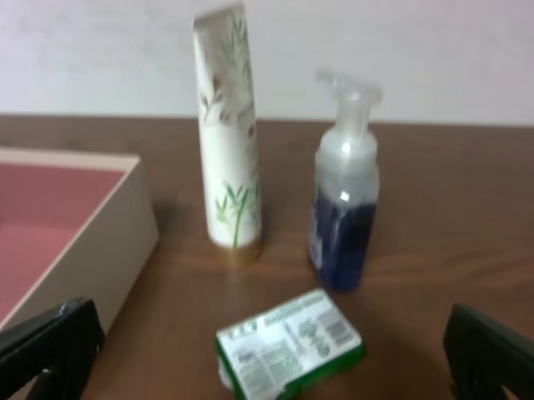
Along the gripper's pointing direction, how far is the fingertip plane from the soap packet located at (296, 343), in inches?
About 4.1 in along the axis.
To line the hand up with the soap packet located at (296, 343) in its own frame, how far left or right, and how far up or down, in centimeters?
It's 1.9 cm to the right and 11.4 cm down.
